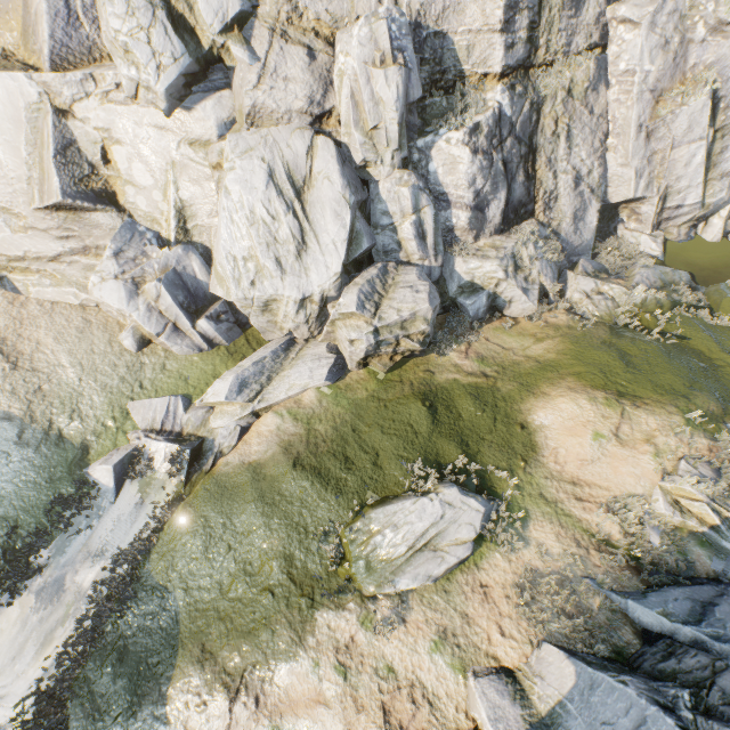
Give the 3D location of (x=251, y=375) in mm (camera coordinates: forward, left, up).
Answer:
(12430, 3865, -369)

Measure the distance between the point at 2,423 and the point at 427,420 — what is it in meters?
13.8

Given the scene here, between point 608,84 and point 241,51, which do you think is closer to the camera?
point 241,51

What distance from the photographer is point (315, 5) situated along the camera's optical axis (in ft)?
36.8

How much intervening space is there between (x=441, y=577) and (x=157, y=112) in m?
16.4

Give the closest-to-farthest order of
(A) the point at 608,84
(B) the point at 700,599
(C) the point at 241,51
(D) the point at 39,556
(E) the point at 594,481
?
(B) the point at 700,599 → (E) the point at 594,481 → (D) the point at 39,556 → (C) the point at 241,51 → (A) the point at 608,84

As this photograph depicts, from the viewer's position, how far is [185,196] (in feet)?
42.1

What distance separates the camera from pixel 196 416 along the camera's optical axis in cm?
1230

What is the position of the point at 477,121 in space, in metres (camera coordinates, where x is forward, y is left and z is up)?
(12.05, -3.71, 8.04)

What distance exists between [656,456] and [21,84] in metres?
22.1

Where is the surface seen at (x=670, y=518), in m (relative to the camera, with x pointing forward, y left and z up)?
(8.86, -7.41, -3.72)

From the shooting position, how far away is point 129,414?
1241 centimetres

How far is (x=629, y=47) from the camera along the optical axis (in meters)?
12.2

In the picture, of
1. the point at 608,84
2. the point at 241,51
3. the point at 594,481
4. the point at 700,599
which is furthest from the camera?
the point at 608,84

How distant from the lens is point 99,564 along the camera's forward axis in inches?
413

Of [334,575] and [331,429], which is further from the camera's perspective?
[331,429]

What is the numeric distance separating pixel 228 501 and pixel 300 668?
443cm

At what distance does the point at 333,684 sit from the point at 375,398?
7205mm

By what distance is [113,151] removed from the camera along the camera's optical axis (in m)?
12.4

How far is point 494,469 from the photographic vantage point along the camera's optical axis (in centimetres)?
1030

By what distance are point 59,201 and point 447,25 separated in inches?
555

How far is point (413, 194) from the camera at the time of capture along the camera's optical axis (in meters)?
12.2

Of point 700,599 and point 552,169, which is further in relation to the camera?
point 552,169
